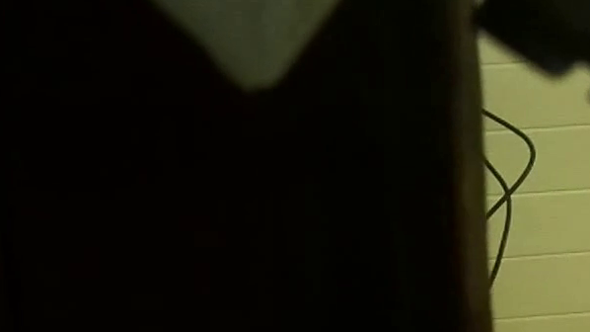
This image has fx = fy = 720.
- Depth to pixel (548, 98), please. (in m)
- 0.888 metres.
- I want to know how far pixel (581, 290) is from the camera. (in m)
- 0.910 metres.
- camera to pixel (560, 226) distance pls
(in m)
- 0.903 metres.
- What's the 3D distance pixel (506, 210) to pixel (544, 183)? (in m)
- 0.059 metres.
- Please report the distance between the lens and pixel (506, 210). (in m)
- 0.898 metres.
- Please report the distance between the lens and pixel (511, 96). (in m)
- 0.887 metres.
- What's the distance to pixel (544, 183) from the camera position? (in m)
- 0.898 metres.
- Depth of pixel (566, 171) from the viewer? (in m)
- 0.897 metres.
